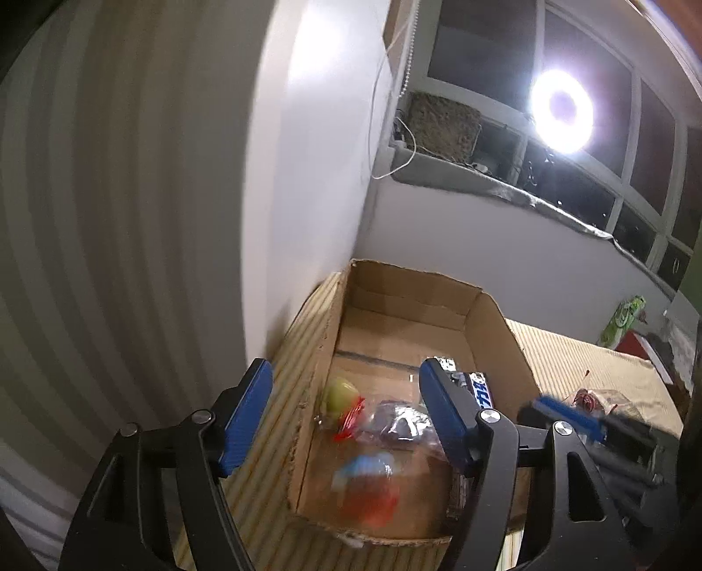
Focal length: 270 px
For this photo, is pixel (200, 288) or pixel (281, 345) closer to the camera?

pixel (200, 288)

For this photo, is pixel (323, 248) or pixel (284, 244) closer to the camera?

pixel (284, 244)

For this photo, is pixel (214, 81) or pixel (385, 438) closer to the camera?

pixel (214, 81)

How far off is pixel (288, 435) from whoever took this picture?

about 6.8 inches

